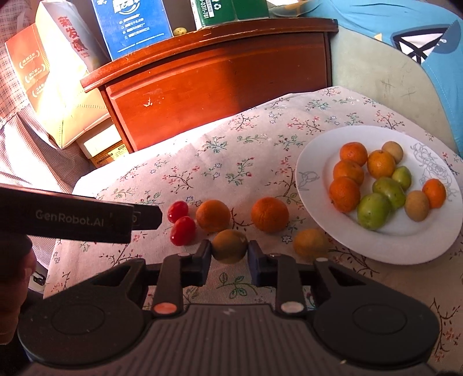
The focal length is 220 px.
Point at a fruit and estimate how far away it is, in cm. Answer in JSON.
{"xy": [269, 212], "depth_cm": 17.6}
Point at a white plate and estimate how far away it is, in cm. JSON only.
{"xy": [404, 242], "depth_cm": 13.2}
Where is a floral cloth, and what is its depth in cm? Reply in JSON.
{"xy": [245, 161], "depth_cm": 27.4}
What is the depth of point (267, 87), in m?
0.373
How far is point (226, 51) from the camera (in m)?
0.308
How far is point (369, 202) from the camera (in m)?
0.147
